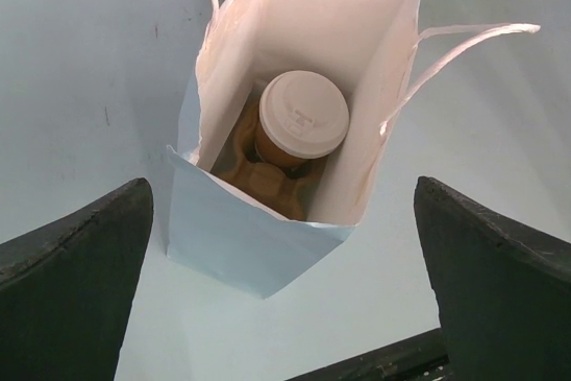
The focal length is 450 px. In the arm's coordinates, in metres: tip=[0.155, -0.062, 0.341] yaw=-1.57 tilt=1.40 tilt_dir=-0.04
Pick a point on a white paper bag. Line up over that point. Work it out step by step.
White paper bag: at (317, 15)
Where the gripper would land: (210, 316)
Error right in the picture ≈ 0.063 m
Error up in the picture ≈ 0.232 m
Picture right, in the arm's axes = (cos(yaw), sin(yaw)) = (cos(-1.57), sin(-1.57)) = (0.001, -1.000)
Picture up, in the arm's axes = (-sin(yaw), cos(yaw)) = (1.000, 0.001)
Move = error right × picture right + error up × picture up = 0.063 × (0.001, -1.000) + 0.232 × (1.000, 0.001) = (0.232, -0.063) m
Target = tip + move = (0.155, -0.062) + (0.232, -0.063) = (0.387, -0.125) m
Distance to move = √(0.232² + (-0.063)²) = 0.240 m
Lined up already (within 0.02 m)? 0.240 ≥ 0.02, so no
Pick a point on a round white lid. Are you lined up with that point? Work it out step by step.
Round white lid: at (305, 112)
Where the gripper would land: (210, 316)
Error right in the picture ≈ 0.067 m
Error up in the picture ≈ 0.168 m
Picture right, in the arm's axes = (cos(yaw), sin(yaw)) = (cos(-1.57), sin(-1.57)) = (0.001, -1.000)
Picture up, in the arm's axes = (-sin(yaw), cos(yaw)) = (1.000, 0.001)
Move = error right × picture right + error up × picture up = 0.067 × (0.001, -1.000) + 0.168 × (1.000, 0.001) = (0.168, -0.067) m
Target = tip + move = (0.155, -0.062) + (0.168, -0.067) = (0.323, -0.129) m
Distance to move = √(0.168² + (-0.067)²) = 0.181 m
Lined up (within 0.02 m)? 0.181 ≥ 0.02, so no
